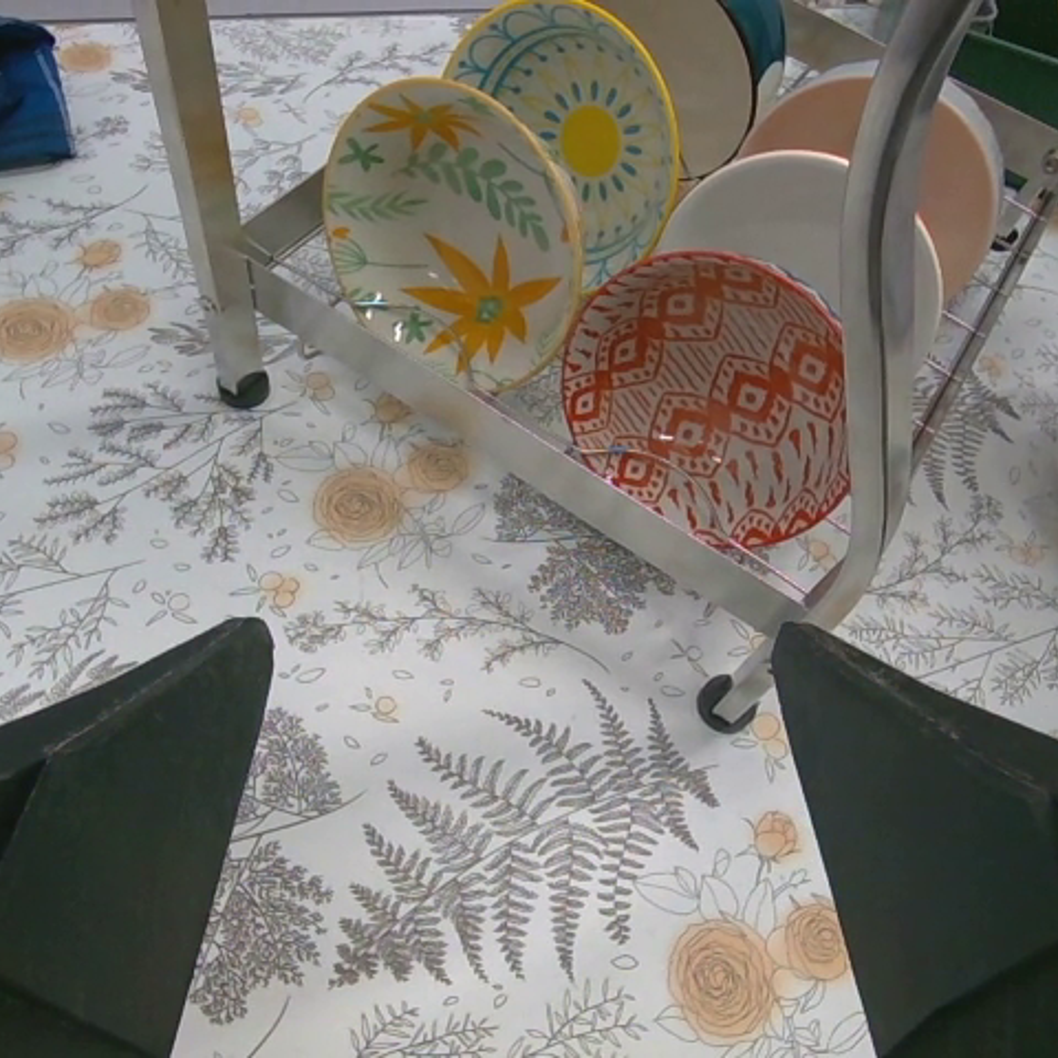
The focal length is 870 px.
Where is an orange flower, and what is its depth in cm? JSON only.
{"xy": [486, 303], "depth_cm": 38.2}
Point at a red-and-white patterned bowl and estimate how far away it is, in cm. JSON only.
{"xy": [706, 364], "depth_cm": 34.9}
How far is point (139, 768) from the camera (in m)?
0.10
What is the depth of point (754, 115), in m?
0.40
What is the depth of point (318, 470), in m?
0.39
